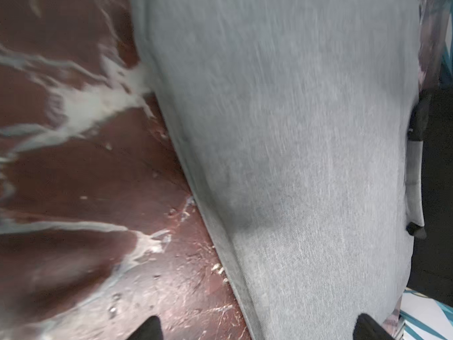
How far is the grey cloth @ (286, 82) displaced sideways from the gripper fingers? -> 0.6 in to the right.
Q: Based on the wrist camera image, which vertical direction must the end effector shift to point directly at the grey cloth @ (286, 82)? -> Up.
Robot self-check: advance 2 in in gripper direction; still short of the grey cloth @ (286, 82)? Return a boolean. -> True
